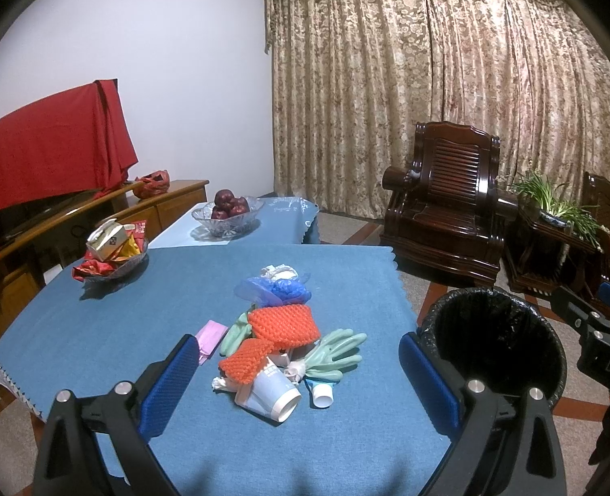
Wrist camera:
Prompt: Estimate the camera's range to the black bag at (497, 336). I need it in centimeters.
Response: Looks like 42.3 cm.

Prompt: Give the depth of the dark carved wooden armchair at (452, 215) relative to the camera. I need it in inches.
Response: I'd estimate 57.6 in.

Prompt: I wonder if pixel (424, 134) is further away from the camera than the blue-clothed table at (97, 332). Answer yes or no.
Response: Yes

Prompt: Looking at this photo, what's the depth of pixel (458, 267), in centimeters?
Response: I'd estimate 124.0 cm.

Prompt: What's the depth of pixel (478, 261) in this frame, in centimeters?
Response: The depth is 115.6 cm.

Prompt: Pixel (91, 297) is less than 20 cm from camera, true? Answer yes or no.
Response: No

